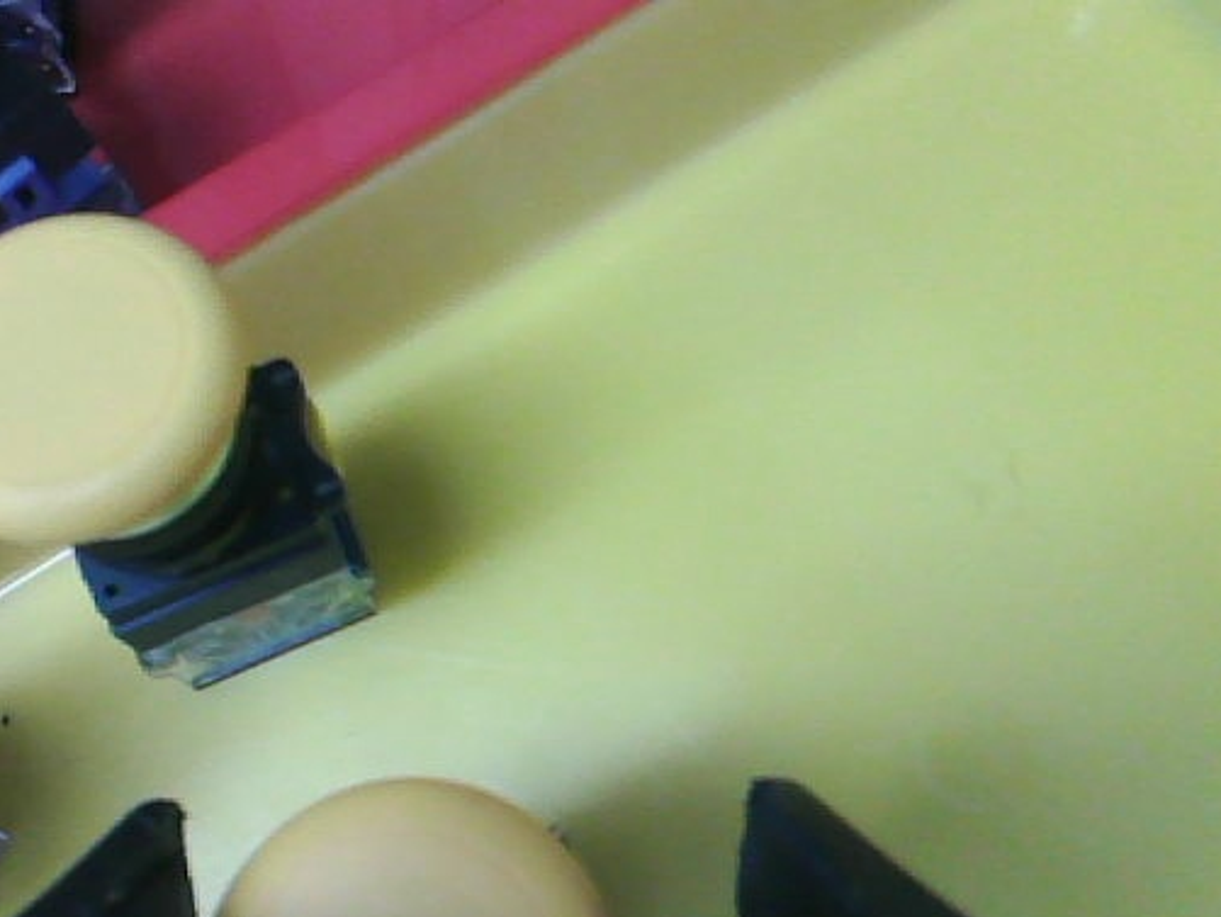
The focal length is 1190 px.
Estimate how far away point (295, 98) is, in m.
0.231
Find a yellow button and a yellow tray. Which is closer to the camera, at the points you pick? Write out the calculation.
Yellow button: pixel (71, 370), depth ≈ 12.8 cm
Yellow tray: pixel (774, 375), depth ≈ 20.1 cm
Comparison: 12.8 < 20.1
Answer: yellow button
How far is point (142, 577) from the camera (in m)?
0.162
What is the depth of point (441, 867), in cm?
10.8
